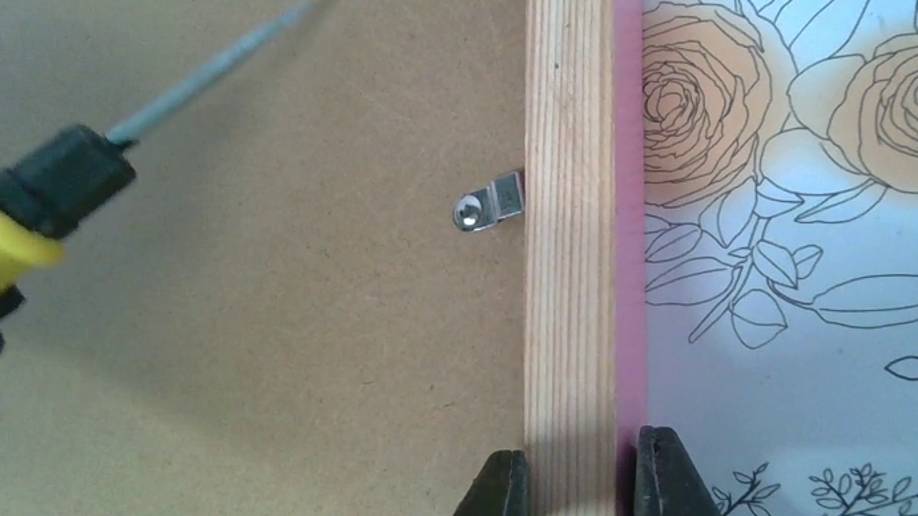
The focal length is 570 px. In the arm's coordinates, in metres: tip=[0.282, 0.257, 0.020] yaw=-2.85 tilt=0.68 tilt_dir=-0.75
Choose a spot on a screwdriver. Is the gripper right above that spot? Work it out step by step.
Screwdriver: at (45, 193)
Where the gripper would land: (555, 482)
Error right in the image ≈ -0.082 m
Error up in the image ≈ 0.051 m
Image right, in the arm's axes = (cos(yaw), sin(yaw)) = (cos(-2.85), sin(-2.85)) = (-0.958, -0.287)
Image up, in the arm's axes = (-sin(yaw), cos(yaw)) = (0.287, -0.958)
Move = error right × image right + error up × image up = -0.082 × (-0.958, -0.287) + 0.051 × (0.287, -0.958) = (0.093, -0.025) m
Target = tip + move = (0.282, 0.257) + (0.093, -0.025) = (0.375, 0.232) m
Distance to move = √(0.093² + (-0.025)²) = 0.096 m
Lined up (within 0.02 m)? 0.096 ≥ 0.02, so no
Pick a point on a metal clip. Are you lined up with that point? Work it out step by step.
Metal clip: at (492, 204)
Where the gripper would land: (555, 482)
Error right in the image ≈ -0.010 m
Error up in the image ≈ 0.049 m
Image right, in the arm's axes = (cos(yaw), sin(yaw)) = (cos(-2.85), sin(-2.85)) = (-0.958, -0.287)
Image up, in the arm's axes = (-sin(yaw), cos(yaw)) = (0.287, -0.958)
Move = error right × image right + error up × image up = -0.010 × (-0.958, -0.287) + 0.049 × (0.287, -0.958) = (0.024, -0.044) m
Target = tip + move = (0.282, 0.257) + (0.024, -0.044) = (0.306, 0.213) m
Distance to move = √(0.024² + (-0.044)²) = 0.050 m
Lined up (within 0.02 m)? 0.050 ≥ 0.02, so no
